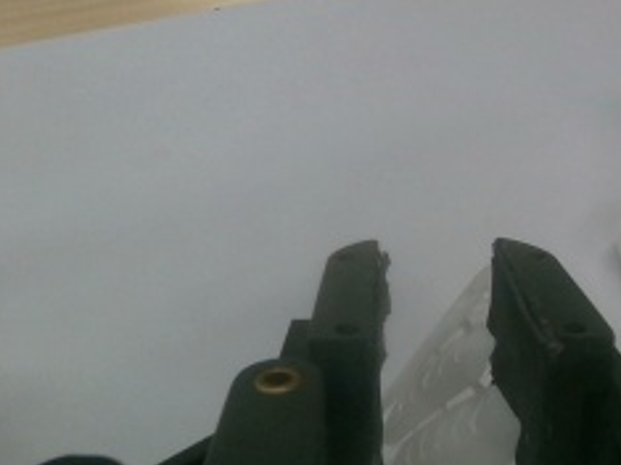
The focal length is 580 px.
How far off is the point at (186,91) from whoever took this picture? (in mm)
236 millimeters.
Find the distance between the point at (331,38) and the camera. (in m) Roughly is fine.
The point at (331,38) sits about 0.25 meters away.
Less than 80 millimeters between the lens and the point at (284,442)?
Yes.
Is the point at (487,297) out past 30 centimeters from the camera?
No.
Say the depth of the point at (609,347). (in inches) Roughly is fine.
Maybe 3 inches.
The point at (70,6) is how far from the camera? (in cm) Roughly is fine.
About 31 centimeters from the camera.
